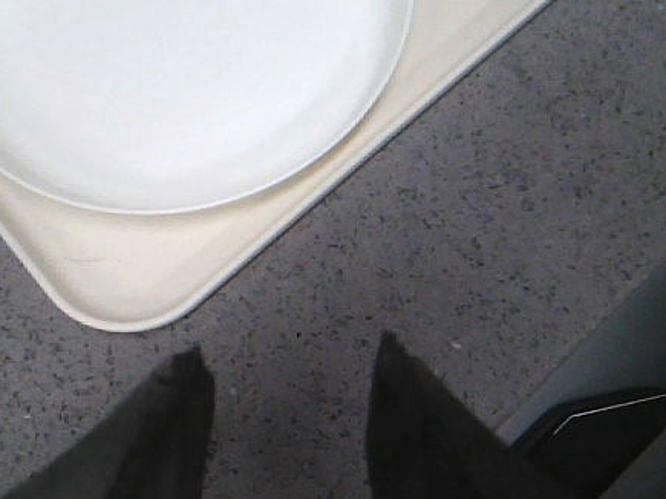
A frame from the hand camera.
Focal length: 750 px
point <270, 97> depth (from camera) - 29 centimeters
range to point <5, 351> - 26 centimeters
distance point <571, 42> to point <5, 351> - 24 centimeters
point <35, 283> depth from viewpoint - 27 centimeters
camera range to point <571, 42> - 29 centimeters
